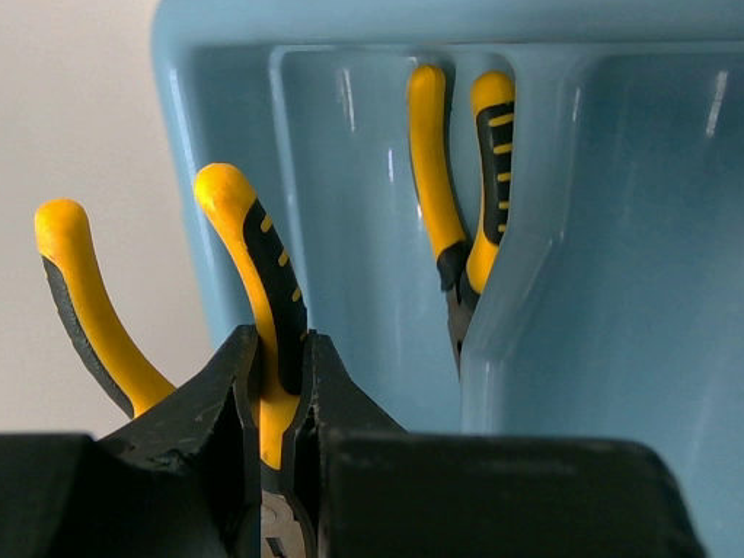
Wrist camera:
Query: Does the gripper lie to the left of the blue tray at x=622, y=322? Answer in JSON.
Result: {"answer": true}
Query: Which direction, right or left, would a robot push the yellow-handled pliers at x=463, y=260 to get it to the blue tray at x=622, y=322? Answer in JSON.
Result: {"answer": "right"}
